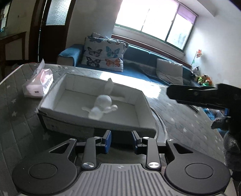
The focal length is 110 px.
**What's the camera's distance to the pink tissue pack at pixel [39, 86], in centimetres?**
Close to 27.6 centimetres.

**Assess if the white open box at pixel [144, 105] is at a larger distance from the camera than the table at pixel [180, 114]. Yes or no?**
No

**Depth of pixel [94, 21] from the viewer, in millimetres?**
It's 1433 millimetres away.

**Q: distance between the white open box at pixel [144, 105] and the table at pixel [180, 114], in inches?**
About 10.1 inches, straight-line.

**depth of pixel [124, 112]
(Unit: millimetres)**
383 millimetres.

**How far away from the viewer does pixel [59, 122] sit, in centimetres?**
20.3 centimetres, roughly.

